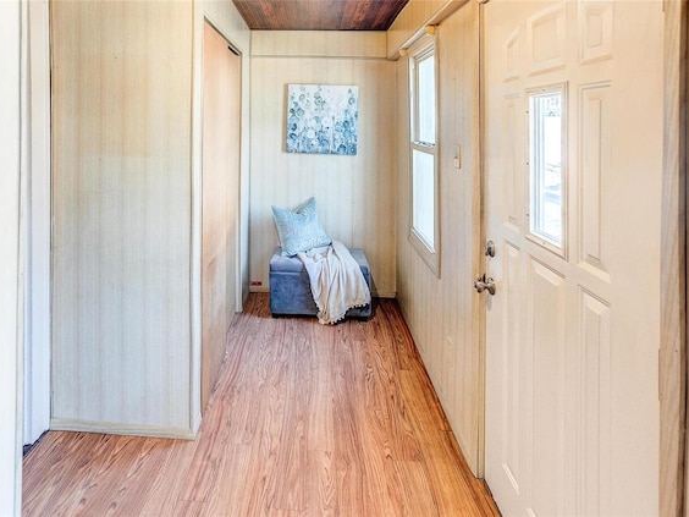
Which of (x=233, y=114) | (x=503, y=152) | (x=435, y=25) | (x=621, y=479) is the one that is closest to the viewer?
(x=621, y=479)

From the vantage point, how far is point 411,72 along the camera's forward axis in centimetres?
410

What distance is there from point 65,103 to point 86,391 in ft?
4.37

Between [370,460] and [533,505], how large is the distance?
0.90 meters

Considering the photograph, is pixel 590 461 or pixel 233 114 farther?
pixel 233 114

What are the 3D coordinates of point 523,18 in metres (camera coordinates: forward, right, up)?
(1.72, 0.55, 0.73)

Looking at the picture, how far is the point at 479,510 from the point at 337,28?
3.99 m

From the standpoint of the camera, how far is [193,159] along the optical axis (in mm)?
2586

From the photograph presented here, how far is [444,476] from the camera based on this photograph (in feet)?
7.75

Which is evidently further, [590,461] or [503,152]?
[503,152]

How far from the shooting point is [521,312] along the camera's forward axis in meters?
1.82

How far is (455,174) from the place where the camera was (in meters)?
2.67

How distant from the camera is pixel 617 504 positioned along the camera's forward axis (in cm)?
122

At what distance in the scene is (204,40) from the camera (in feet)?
9.28

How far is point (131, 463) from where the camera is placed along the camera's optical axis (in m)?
2.46

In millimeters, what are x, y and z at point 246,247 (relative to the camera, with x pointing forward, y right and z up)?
(5045, -873, 98)

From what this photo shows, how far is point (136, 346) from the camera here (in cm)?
267

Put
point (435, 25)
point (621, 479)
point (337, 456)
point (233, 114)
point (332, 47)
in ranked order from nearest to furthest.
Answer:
point (621, 479) < point (337, 456) < point (435, 25) < point (233, 114) < point (332, 47)

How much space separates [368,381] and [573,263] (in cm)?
212

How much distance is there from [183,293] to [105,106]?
91cm

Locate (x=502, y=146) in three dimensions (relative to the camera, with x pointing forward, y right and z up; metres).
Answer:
(1.98, 0.56, 0.40)

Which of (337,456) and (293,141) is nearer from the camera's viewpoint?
(337,456)

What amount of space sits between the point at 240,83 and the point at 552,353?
11.9 feet
